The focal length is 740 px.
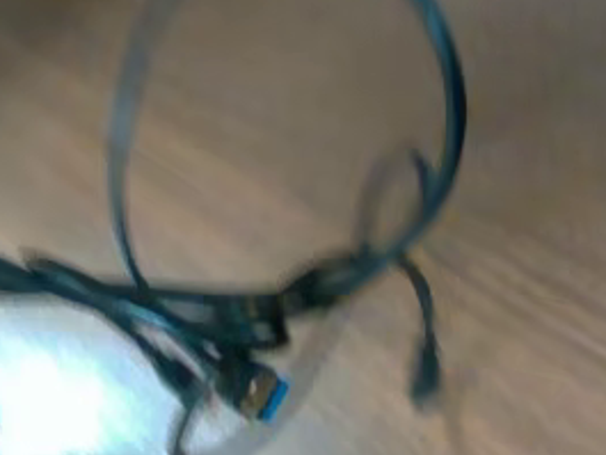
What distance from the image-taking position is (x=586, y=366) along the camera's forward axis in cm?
39.6

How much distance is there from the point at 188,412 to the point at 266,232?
0.139 meters

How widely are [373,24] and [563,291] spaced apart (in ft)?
0.859

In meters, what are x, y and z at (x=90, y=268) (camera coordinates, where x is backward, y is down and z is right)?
(-0.605, 0.034, -0.178)

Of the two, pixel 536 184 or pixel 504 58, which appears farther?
pixel 504 58

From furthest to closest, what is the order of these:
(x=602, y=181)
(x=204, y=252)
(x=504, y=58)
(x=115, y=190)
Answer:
1. (x=115, y=190)
2. (x=204, y=252)
3. (x=504, y=58)
4. (x=602, y=181)

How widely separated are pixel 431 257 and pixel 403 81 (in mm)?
142

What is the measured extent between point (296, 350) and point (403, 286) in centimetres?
7.9

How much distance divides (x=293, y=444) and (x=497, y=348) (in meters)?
0.131

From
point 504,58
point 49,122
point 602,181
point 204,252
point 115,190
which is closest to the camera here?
point 602,181

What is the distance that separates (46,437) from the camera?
21.36 inches

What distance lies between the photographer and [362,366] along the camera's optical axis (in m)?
0.451

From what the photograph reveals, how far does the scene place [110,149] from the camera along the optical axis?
26.09 inches

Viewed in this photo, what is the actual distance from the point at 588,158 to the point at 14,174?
527 mm

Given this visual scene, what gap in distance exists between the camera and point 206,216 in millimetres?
569

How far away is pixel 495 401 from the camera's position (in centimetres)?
40.7

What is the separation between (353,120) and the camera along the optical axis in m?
0.545

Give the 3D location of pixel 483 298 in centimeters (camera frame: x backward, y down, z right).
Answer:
(-43.7, 4.1, 10.0)

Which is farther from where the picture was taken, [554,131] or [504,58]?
[504,58]

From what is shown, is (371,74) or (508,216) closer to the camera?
(508,216)

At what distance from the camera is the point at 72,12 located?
0.811m

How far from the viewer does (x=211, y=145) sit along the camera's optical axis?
0.603 m

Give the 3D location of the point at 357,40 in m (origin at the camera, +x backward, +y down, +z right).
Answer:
(-0.580, -0.141, 0.039)
